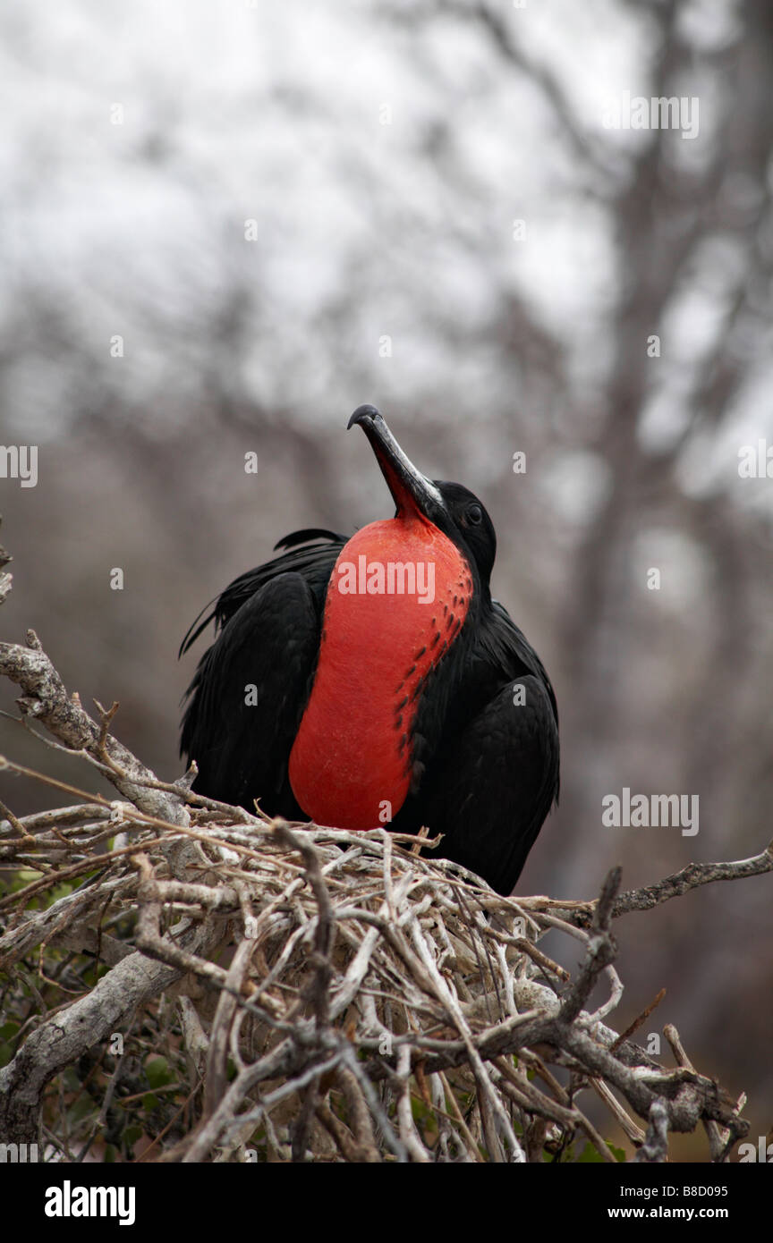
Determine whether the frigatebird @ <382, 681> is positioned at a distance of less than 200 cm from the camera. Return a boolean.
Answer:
true
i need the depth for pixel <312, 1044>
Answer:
84.5 cm.
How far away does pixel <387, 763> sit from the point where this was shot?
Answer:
Around 129.5 cm.
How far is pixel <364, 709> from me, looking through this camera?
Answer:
Its depth is about 127.6 cm.
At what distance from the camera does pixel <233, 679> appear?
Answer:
Pixel <233, 679> sits about 135.1 cm away.
